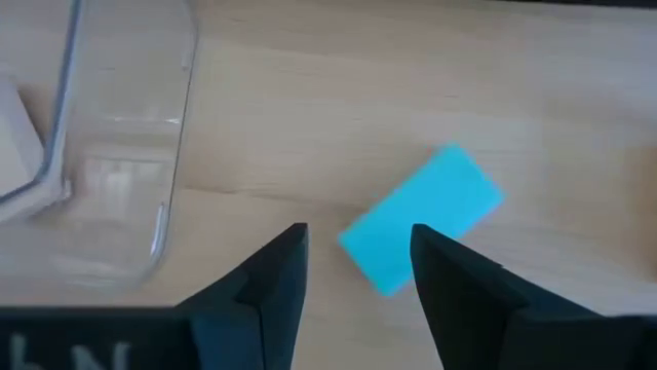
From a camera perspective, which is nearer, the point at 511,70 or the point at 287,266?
the point at 287,266

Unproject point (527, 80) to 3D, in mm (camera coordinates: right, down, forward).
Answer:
(95, -50, 155)

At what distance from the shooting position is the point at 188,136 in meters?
0.158

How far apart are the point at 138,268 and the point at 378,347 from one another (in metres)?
0.116

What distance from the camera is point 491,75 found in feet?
0.512

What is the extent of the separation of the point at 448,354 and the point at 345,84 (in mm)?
120

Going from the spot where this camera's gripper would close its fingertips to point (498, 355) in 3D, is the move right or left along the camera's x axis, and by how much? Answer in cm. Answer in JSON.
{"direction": "right", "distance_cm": 2.0}

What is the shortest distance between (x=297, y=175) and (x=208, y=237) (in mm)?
50

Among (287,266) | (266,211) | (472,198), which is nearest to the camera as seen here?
(287,266)

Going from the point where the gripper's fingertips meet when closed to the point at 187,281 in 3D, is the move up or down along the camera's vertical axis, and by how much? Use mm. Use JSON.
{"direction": "down", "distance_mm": 25}

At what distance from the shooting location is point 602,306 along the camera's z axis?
144mm

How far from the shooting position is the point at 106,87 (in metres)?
0.161

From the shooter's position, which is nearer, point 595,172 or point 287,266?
point 287,266

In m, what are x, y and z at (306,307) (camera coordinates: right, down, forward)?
(-0.009, 0.055, 0.148)

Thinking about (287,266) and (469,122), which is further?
(469,122)

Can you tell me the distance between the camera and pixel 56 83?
0.528ft

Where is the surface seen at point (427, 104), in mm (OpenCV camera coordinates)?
(48, -38, 156)

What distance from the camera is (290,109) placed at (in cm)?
15.7

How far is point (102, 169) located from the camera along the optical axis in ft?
0.514

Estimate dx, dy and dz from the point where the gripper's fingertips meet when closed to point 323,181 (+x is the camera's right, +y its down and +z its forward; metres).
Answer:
(-0.012, -0.020, 0.045)

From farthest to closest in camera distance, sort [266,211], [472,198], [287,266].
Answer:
1. [266,211]
2. [472,198]
3. [287,266]

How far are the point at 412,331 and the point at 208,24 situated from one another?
0.175 metres

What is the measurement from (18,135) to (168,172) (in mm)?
73

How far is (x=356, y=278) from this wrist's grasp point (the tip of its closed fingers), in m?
0.046

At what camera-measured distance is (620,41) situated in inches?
6.15

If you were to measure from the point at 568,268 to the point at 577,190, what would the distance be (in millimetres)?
36

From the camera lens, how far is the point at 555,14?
158 mm
